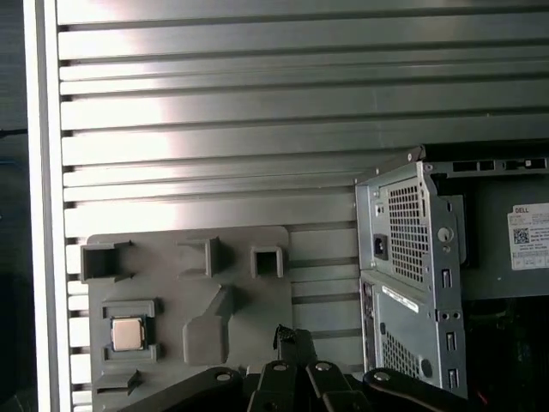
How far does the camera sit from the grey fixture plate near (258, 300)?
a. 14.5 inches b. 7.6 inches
a
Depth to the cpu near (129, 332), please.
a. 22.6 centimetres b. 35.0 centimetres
b
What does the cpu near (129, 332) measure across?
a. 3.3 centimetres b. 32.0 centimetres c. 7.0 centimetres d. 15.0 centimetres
a
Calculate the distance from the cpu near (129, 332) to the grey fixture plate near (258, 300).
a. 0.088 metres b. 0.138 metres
b
